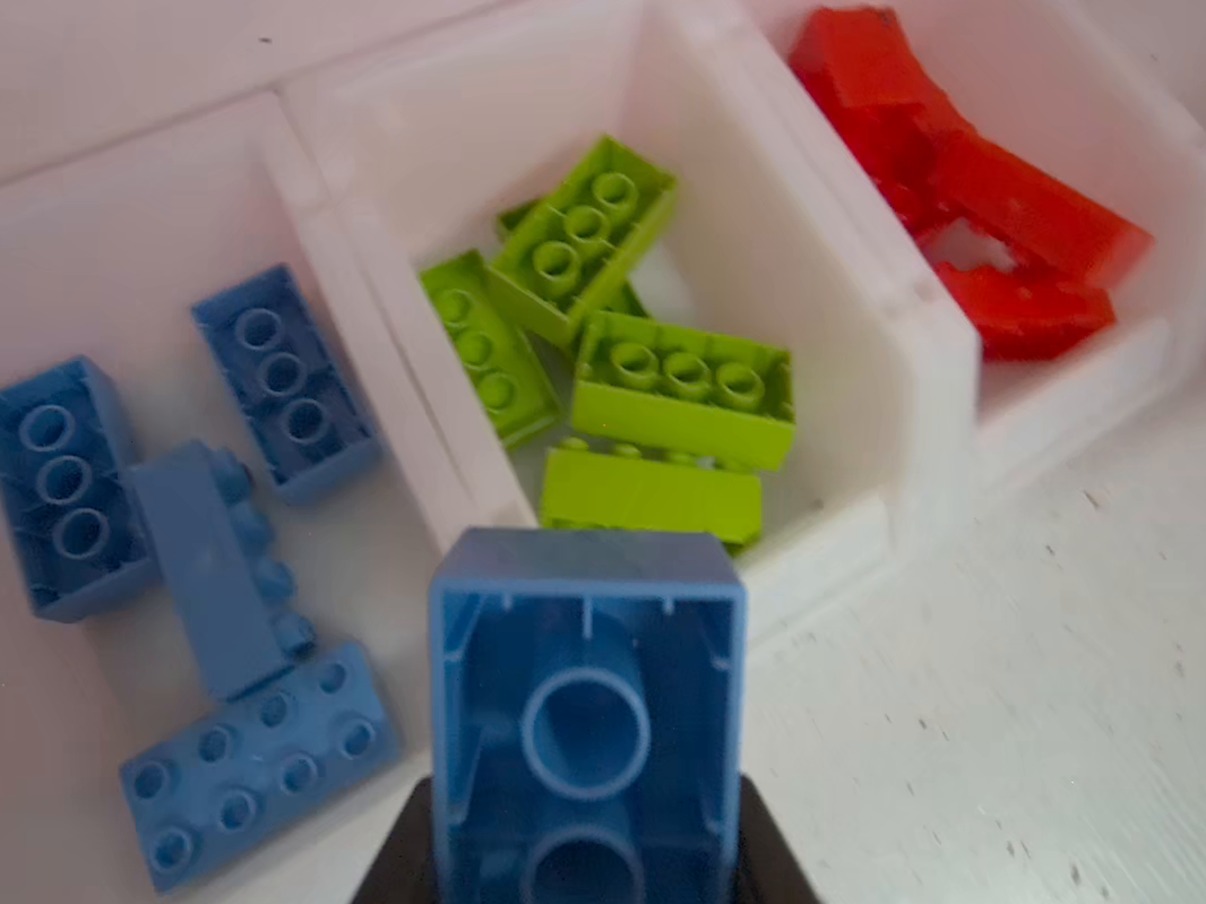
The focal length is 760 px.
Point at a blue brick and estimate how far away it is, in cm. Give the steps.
Location: (302, 409)
Opposite edges: (240, 282), (337, 485)
Size in the image = sqrt((337 - 240)**2 + (485 - 282)**2) = 225 px
Physical size ~ 6.8 cm
Depth = focal length * physical size / size in the image = 760 * 6.8 / 225 = 23.0 cm
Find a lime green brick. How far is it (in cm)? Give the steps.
Location: (498, 356)
Opposite edges: (450, 260), (536, 433)
Size in the image = sqrt((536 - 450)**2 + (433 - 260)**2) = 193 px
Physical size ~ 6.3 cm
Depth = focal length * physical size / size in the image = 760 * 6.3 / 193 = 24.8 cm
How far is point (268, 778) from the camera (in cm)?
19.5
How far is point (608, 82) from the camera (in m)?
0.25
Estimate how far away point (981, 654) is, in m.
0.25
